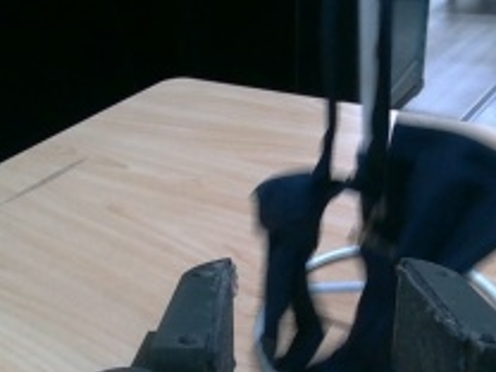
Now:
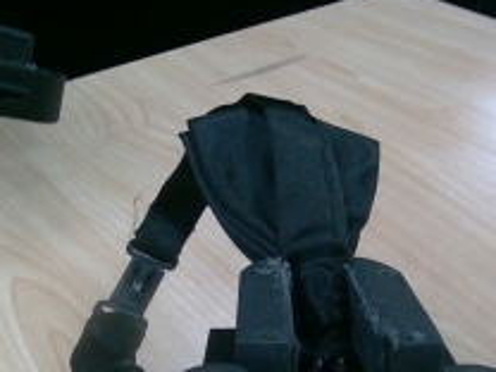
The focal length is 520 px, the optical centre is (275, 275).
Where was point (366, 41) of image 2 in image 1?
[139, 133]
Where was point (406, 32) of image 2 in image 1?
[174, 117]
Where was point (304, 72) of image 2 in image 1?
[81, 174]
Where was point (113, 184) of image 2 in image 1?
out of view
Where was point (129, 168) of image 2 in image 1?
out of view
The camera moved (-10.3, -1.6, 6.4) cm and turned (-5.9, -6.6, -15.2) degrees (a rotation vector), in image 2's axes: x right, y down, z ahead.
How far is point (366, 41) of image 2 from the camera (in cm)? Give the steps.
Same point in image 1: (139, 133)
Lens distortion: small
Corrected for the turn = (139, 133) rotated by (5.9, 6.6, 15.2) degrees = (246, 54)
Disparity in x = 246 - 366 = -120 px
Pixels from centre = 246 - 275 = -29 px
Depth = (focal length * move right - pixels from centre * move ahead) / disparity = (520 * (-10.3) - (-29) * 6.4) / (-120) = (-5356 - (-185.6)) / (-120) = -5170.4 / (-120) = 43.1 cm
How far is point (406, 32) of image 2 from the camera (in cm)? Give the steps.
Same point in image 1: (174, 117)
Lens distortion: small
Corrected for the turn = (174, 117) rotated by (5.9, 6.6, 15.2) degrees = (285, 45)
Disparity in x = 285 - 406 = -121 px
Pixels from centre = 285 - 275 = 10 px
Depth = (focal length * move right - pixels from centre * move ahead) / disparity = (520 * (-10.3) - 10 * 6.4) / (-121) = (-5356 - 64) / (-121) = -5420 / (-121) = 44.8 cm
